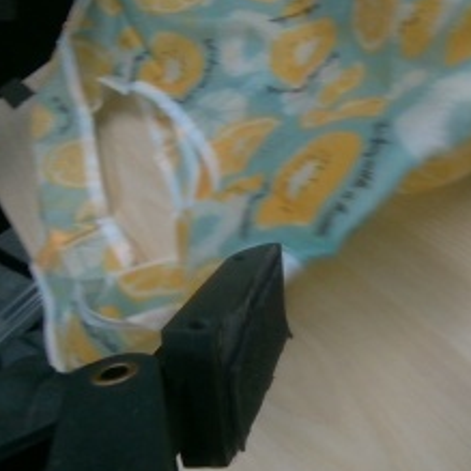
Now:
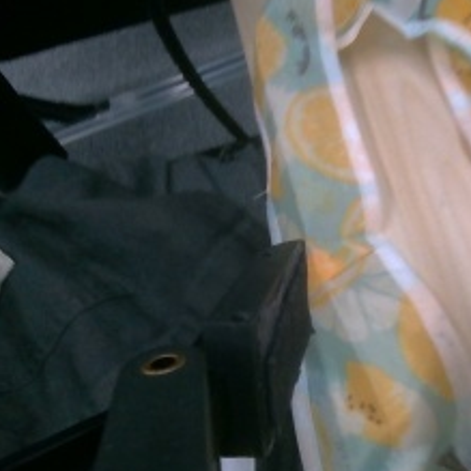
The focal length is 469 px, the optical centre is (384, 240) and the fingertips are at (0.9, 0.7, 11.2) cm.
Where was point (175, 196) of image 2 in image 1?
[2, 371]
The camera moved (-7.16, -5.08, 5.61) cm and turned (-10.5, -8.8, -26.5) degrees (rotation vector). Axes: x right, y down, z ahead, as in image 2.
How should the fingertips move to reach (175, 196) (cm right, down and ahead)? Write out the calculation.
Match in image 1: (2, 371)
Lens distortion: small
With the camera's turn undone = (2, 371) rotated by (10.5, 8.8, 26.5) degrees = (110, 128)
Shift in y = 128 - 196 = -68 px
Pixels from centre = 128 - 240 = -112 px
Depth = (focal length × move down - pixels from centre × move ahead) / shift = (469 × (-5.08) - (-112) × 5.61) / (-68) = (-2382.52 - (-628.32)) / (-68) = -1754.2 / (-68) = 25.8 cm
Right of the camera = (x - centre x) × depth / focal length = (175 - 384) × 25.8 / 469 = -11.5 cm
Down from the camera = (y - centre y) × depth / focal length = (196 - 240) × 25.8 / 469 = -2.4 cm
Offset = (right, down, depth) - fingertips = (-11.5, -2.4, 25.8) - (0.9, 0.7, 11.2) = (-12.4, -3.1, 14.6) cm
Between the fingers? no
